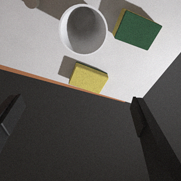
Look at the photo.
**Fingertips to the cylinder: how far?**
0.280 meters

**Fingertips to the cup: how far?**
0.276 meters

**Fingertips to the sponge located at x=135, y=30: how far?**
0.266 meters

